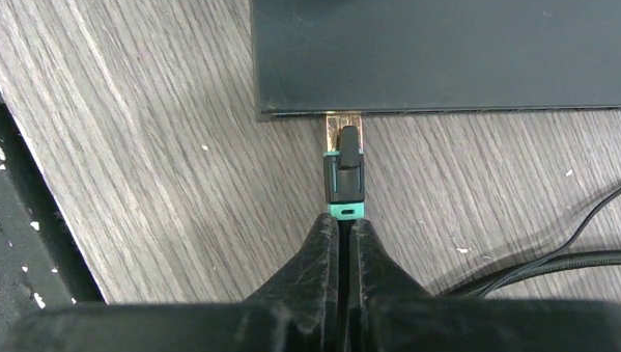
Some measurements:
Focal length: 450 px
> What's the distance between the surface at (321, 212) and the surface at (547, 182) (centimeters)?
9.2 cm
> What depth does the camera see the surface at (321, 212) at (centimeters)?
15.6 cm
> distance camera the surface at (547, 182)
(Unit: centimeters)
17.0 cm
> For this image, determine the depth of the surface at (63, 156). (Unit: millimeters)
144 mm
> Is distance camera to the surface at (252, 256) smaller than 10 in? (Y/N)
Y
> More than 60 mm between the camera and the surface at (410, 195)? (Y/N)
Y
